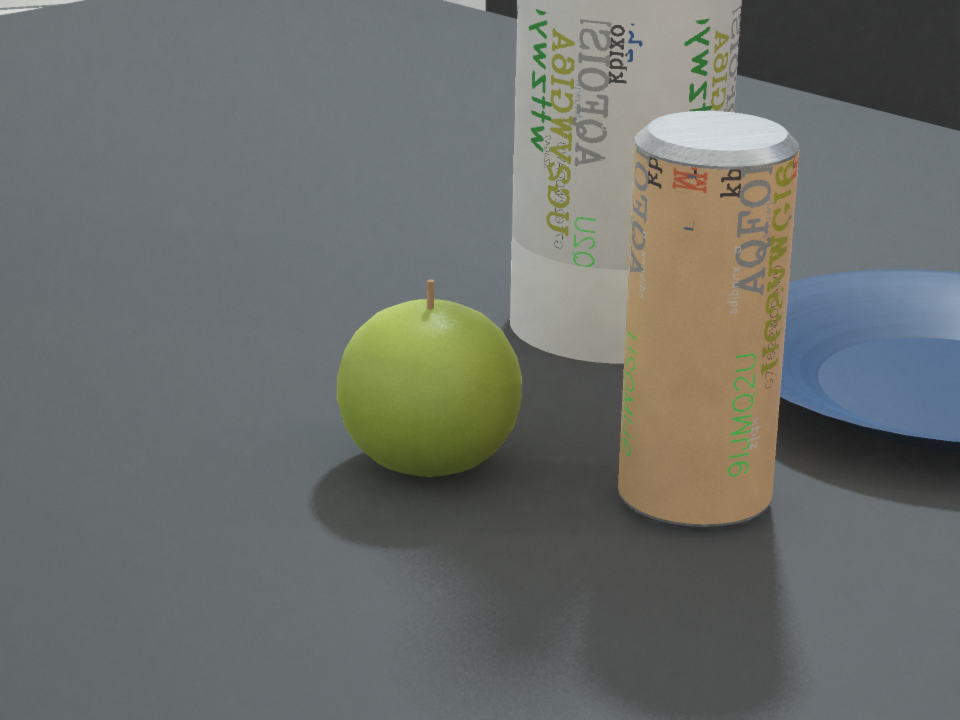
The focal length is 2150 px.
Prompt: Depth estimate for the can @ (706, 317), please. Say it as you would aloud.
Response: sixty-nine centimetres

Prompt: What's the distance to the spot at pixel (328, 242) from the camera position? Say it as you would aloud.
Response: ninety-nine centimetres

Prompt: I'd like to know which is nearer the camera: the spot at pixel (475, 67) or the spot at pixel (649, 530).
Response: the spot at pixel (649, 530)

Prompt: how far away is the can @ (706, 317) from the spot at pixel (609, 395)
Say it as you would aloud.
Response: fourteen centimetres

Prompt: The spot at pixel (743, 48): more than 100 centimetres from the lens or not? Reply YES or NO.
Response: YES

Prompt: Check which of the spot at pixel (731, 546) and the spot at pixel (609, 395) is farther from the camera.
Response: the spot at pixel (609, 395)

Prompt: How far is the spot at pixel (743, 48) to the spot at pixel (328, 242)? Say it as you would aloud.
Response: sixty-three centimetres

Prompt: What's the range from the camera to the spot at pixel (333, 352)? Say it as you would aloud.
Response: eighty-seven centimetres

